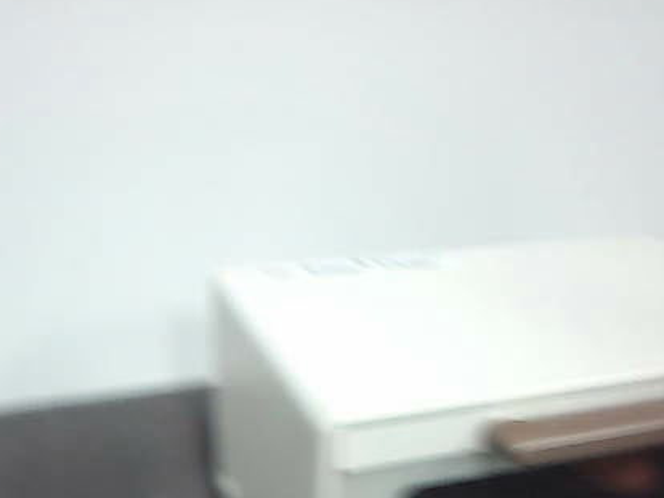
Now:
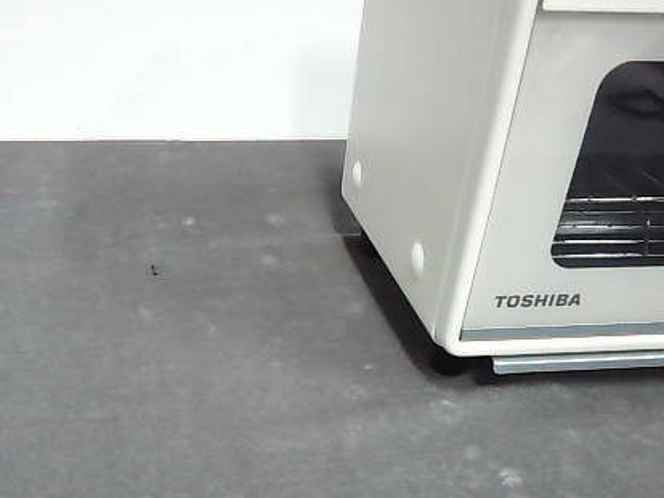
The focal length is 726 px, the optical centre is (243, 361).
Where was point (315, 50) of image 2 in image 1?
[181, 316]
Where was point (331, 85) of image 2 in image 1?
[198, 341]
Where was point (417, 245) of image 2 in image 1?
out of view
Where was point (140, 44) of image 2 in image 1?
[20, 328]
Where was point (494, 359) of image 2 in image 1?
out of view
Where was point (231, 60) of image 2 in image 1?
[106, 332]
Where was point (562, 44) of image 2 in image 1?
[353, 488]
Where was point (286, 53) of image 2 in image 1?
[155, 322]
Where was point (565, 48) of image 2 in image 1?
[356, 490]
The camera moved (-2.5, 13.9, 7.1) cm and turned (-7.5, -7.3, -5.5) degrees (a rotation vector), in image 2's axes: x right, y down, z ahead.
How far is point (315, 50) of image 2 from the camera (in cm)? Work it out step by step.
In image 1: (181, 316)
Lens distortion: small
Without the rotation = (181, 316) rotated by (7.5, 7.3, 5.5) degrees = (283, 218)
Parallax in y = 218 − 50 = 168 px
Pixels from centre = 218 − 361 = -143 px
Depth = (focal length × move down − pixels from centre × move ahead) ÷ parallax = (726 × 13.9 − (-143) × 7.1) ÷ 168 = (10091.4 − (-1015.3)) ÷ 168 = 11106.7 ÷ 168 = 66.1 cm
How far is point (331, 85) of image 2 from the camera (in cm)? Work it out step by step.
In image 1: (198, 341)
Lens distortion: small
Without the rotation = (198, 341) rotated by (7.5, 7.3, 5.5) degrees = (297, 245)
Parallax in y = 245 − 85 = 160 px
Pixels from centre = 245 − 361 = -116 px
Depth = (focal length × move down − pixels from centre × move ahead) ÷ parallax = (726 × 13.9 − (-116) × 7.1) ÷ 160 = (10091.4 − (-823.6)) ÷ 160 = 10915 ÷ 160 = 68.2 cm
